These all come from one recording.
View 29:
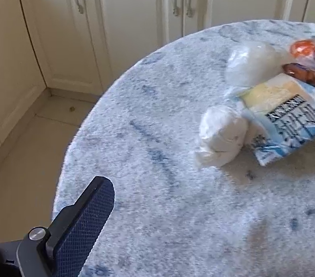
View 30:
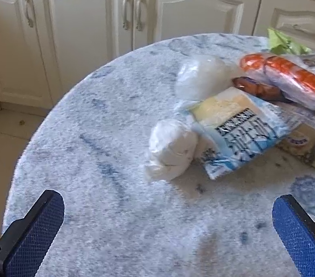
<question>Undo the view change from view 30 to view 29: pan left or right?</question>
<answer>right</answer>
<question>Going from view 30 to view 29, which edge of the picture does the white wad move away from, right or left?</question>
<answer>left</answer>
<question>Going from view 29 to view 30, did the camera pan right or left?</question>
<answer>right</answer>
